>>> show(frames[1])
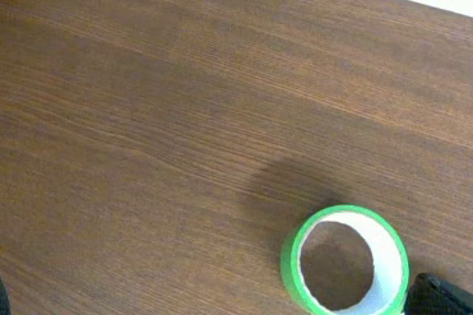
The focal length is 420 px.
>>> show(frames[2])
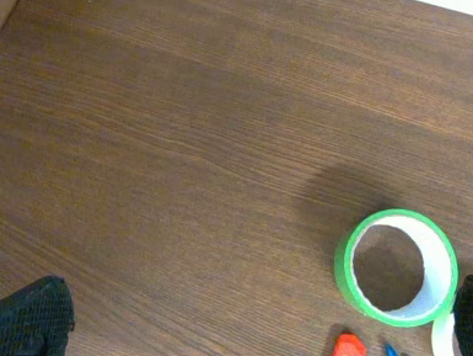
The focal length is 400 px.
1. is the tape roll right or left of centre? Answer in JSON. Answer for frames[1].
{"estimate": "right"}
